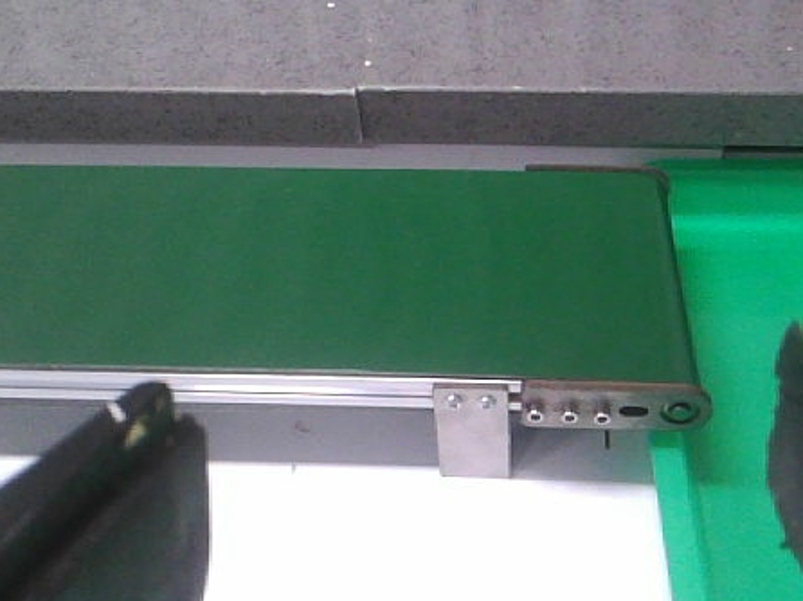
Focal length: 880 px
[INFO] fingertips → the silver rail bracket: 295 millimetres
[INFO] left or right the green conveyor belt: left
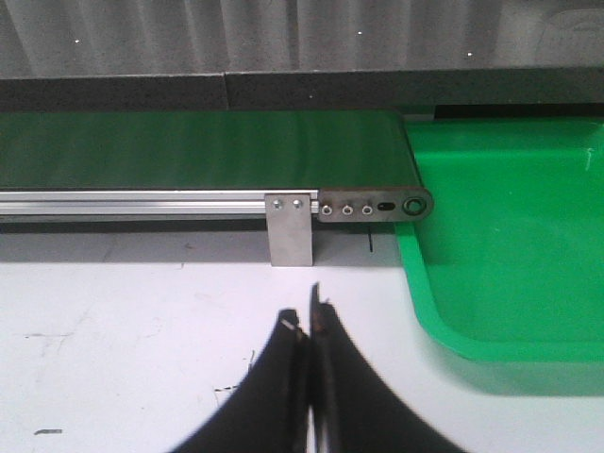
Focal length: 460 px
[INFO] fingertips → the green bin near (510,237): 320 millimetres
